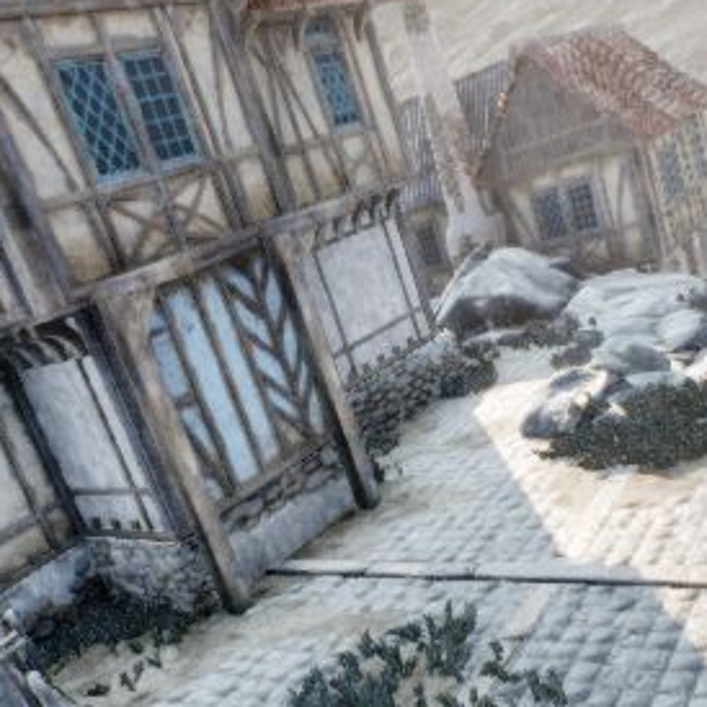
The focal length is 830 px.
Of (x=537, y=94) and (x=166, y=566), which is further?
(x=537, y=94)

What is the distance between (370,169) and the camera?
570 inches

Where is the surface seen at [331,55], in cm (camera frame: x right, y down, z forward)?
(-38, -485, 1410)

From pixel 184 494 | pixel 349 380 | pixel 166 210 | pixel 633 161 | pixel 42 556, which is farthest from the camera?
pixel 633 161

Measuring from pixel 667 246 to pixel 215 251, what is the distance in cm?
1464

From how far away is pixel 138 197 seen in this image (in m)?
9.59

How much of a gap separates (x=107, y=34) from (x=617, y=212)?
15104 millimetres

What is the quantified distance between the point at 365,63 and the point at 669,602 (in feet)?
35.3

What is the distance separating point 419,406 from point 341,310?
94.9 inches

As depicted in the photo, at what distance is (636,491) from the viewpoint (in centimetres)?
932

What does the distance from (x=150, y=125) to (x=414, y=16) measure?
47.0 feet

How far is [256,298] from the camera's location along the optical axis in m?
11.0

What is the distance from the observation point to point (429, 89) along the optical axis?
22.5 m

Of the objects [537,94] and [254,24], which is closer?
[254,24]

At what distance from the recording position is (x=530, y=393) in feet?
46.4

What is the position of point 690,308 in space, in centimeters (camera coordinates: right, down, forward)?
(603, -75, 1503)

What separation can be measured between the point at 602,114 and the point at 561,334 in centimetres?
699

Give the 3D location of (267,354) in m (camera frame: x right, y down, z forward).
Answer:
(-1.16, 0.05, 10.98)

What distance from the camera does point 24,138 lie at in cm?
869

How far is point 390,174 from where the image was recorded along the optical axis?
14.8m

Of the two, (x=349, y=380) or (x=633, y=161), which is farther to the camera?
(x=633, y=161)

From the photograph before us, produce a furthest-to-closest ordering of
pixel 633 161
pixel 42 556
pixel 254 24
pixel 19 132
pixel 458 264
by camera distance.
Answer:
pixel 458 264 > pixel 633 161 > pixel 254 24 > pixel 42 556 > pixel 19 132

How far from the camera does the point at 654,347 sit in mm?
13506
